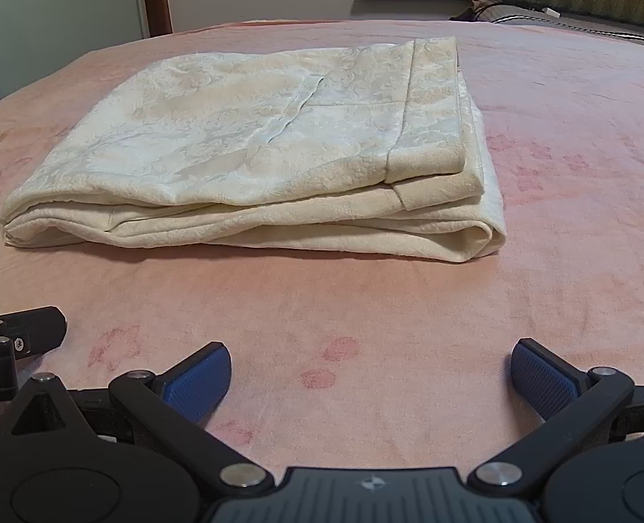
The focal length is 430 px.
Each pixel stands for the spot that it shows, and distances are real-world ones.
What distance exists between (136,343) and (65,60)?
4.187 ft

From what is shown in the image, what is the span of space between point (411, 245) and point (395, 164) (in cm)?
3.4

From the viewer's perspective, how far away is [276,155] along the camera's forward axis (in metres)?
0.204

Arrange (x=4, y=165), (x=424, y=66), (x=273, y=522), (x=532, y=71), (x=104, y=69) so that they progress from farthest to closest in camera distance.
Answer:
(x=104, y=69) > (x=532, y=71) > (x=4, y=165) > (x=424, y=66) > (x=273, y=522)

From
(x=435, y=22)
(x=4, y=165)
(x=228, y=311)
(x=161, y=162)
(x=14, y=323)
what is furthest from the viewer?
(x=435, y=22)

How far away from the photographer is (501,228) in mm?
172

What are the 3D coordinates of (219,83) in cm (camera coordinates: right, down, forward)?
(-7.6, -12.5, 28.9)

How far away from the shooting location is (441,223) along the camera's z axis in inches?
6.99

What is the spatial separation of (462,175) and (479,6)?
1.215 m

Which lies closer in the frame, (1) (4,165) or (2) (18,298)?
(2) (18,298)

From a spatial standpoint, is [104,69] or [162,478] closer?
[162,478]

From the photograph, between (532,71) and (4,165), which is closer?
(4,165)

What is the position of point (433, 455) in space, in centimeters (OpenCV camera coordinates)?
(3.1, 5.6, 11.4)

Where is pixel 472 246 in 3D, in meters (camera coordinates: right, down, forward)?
(0.063, -0.006, 0.176)

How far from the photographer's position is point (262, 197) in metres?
0.183

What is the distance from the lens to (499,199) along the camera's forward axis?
0.186 meters

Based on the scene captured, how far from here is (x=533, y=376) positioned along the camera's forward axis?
0.346 feet

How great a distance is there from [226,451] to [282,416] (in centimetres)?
6.7

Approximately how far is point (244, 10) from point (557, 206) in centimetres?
149.1

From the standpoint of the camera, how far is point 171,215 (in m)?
0.190

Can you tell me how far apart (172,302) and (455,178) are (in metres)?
0.128

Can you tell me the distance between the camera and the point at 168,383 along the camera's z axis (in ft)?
0.309

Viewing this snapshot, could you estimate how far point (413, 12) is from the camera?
4.028 feet
